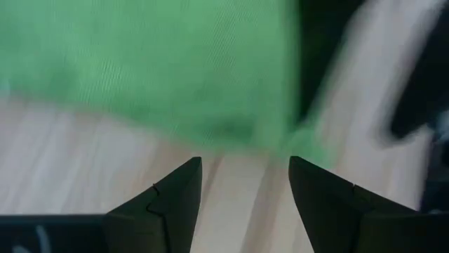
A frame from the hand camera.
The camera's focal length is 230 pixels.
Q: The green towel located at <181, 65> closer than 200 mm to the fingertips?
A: Yes.
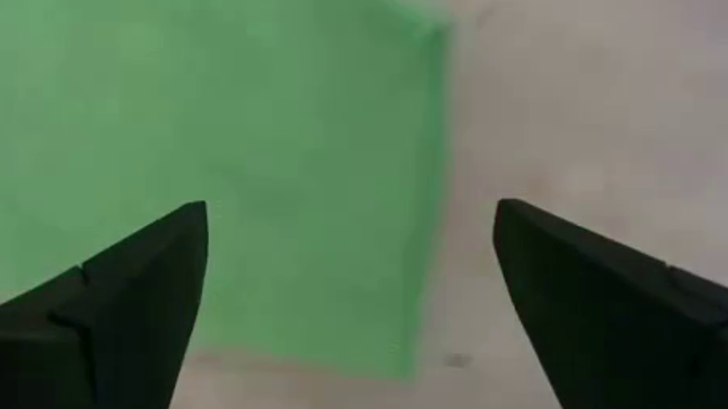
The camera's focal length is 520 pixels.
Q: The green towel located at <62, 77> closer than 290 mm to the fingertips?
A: Yes.
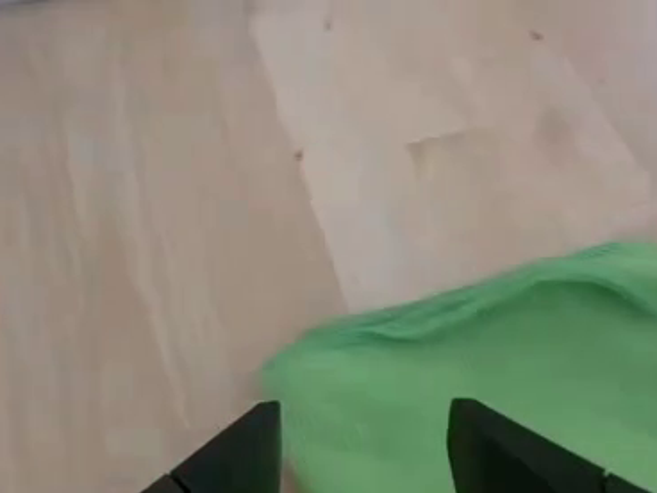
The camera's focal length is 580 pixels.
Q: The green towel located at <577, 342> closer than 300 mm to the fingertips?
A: Yes.
